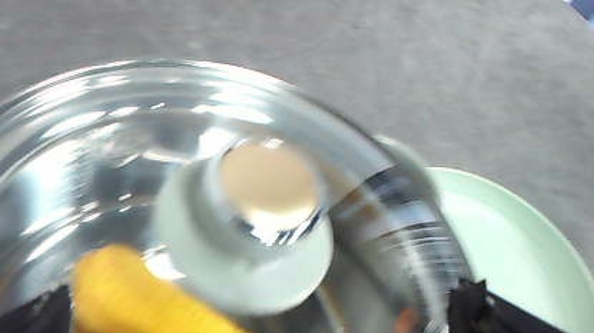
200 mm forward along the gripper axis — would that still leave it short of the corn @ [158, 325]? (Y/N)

N.

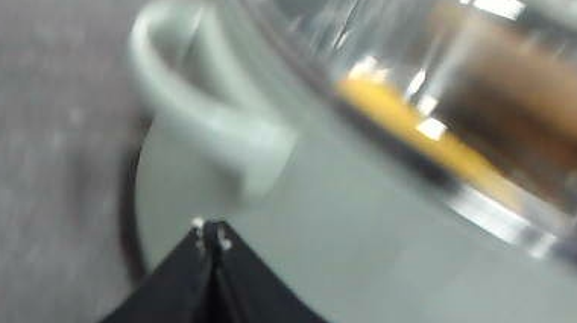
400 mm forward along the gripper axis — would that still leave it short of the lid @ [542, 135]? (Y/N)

N.

